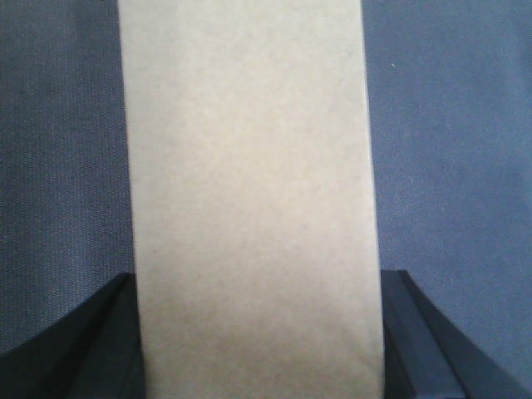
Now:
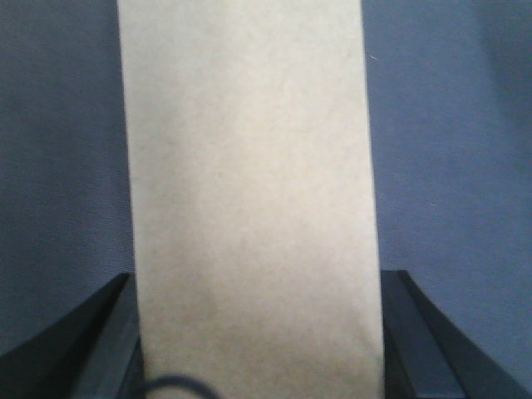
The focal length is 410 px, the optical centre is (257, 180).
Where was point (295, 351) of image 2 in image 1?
moved
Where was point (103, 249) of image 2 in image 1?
hidden
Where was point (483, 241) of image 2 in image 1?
[484, 243]
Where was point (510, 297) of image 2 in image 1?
[507, 297]
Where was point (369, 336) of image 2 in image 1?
moved
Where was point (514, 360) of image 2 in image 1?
[510, 357]
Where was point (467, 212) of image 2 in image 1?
[471, 214]
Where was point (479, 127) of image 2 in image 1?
[483, 133]
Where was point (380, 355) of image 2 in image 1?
moved
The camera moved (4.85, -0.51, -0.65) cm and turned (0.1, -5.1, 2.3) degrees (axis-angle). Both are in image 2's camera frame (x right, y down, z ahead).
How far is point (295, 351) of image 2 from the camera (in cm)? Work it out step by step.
In image 1: it moved, so can't triangulate
Depth ≈ 8.0 cm
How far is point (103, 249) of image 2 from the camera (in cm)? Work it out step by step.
In image 1: hidden, so can't triangulate
Depth ≈ 30.0 cm
